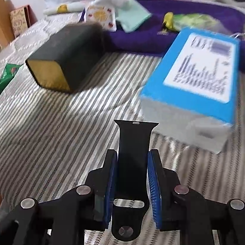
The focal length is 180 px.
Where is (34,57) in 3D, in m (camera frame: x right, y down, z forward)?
(-0.133, -0.094, 0.241)

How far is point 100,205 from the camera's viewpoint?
0.073 meters

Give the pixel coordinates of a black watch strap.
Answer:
(132, 173)

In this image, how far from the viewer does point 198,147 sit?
0.184 meters

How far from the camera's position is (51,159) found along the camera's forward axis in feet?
0.688

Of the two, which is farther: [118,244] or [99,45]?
[99,45]

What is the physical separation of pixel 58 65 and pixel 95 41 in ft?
0.291

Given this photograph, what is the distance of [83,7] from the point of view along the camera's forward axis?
0.481 meters

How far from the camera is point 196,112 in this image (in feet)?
0.476

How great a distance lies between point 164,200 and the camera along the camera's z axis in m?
0.074

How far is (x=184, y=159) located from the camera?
0.602ft

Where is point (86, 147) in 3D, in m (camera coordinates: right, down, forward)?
(-0.043, 0.030, 0.213)

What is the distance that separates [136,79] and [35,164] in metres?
0.185

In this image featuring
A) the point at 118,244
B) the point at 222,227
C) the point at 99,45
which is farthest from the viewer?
the point at 99,45

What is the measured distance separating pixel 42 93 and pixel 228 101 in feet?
0.885

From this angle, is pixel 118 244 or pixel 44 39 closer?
pixel 118 244

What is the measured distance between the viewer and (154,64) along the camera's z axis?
0.284m

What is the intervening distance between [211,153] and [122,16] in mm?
312
